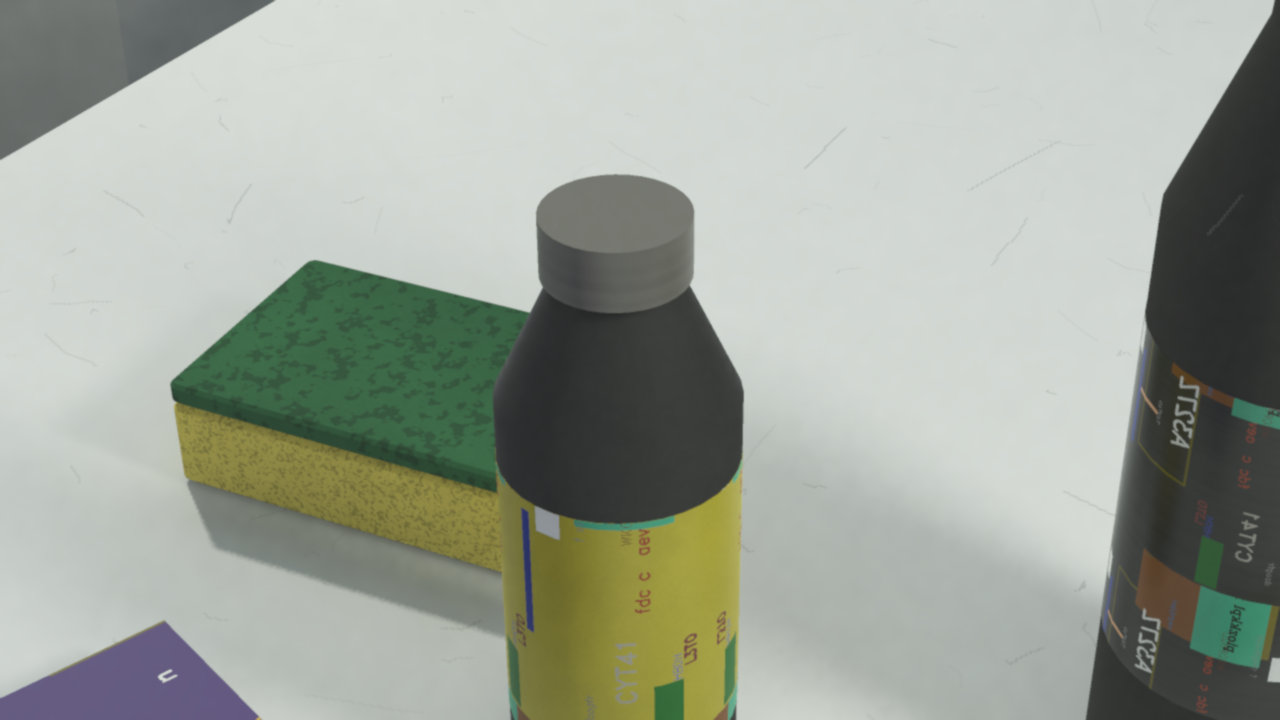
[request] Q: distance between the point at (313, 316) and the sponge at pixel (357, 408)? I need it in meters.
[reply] approximately 0.046 metres
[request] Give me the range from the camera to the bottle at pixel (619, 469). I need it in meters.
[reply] approximately 0.404 metres
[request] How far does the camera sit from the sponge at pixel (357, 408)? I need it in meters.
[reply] approximately 0.530 metres
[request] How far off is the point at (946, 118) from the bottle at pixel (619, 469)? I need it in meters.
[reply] approximately 0.356 metres
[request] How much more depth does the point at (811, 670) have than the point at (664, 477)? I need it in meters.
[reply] approximately 0.088 metres
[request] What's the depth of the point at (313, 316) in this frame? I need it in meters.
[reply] approximately 0.566 metres
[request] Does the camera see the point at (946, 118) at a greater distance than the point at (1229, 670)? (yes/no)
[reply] yes
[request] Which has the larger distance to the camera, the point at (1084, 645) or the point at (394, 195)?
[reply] the point at (394, 195)
